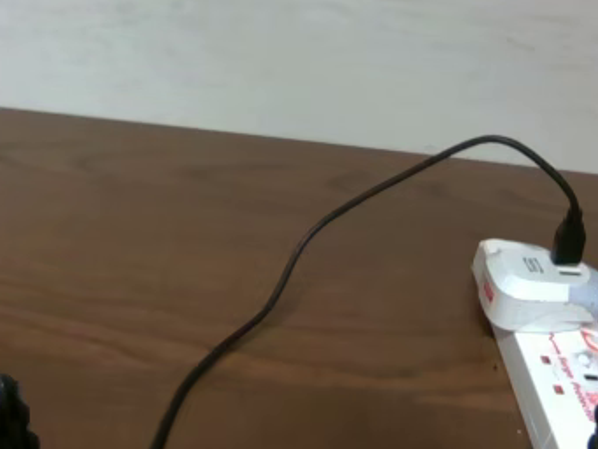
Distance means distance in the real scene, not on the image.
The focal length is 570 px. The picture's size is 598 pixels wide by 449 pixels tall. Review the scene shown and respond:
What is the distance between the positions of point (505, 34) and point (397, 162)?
0.524 feet

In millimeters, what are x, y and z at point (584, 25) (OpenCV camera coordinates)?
(271, -189, 535)

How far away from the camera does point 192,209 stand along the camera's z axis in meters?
0.480

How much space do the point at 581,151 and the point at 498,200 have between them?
14.6cm

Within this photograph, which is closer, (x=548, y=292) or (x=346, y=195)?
(x=548, y=292)

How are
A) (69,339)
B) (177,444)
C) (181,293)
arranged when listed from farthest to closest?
(181,293) → (69,339) → (177,444)

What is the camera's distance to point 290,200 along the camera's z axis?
0.502 m

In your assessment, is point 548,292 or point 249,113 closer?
point 548,292

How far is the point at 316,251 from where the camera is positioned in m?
0.436

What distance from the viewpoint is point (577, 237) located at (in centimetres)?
33.9

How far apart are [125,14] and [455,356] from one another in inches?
17.62

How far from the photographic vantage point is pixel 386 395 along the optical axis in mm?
317

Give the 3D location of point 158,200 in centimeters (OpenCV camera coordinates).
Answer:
(-12.0, -2.0, 48.9)

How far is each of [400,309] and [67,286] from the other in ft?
0.737

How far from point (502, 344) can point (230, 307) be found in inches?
6.81

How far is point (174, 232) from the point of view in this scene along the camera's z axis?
1.472ft

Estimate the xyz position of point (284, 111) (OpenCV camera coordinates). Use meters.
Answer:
(-0.015, -0.119, 0.601)

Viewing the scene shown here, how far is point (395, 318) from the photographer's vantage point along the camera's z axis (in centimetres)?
37.3

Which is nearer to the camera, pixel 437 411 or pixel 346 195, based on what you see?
pixel 437 411

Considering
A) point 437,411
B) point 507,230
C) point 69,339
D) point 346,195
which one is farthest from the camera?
point 346,195

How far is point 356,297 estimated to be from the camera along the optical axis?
0.391 metres

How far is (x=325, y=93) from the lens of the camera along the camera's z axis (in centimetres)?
58.8

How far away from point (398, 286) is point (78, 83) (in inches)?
16.19
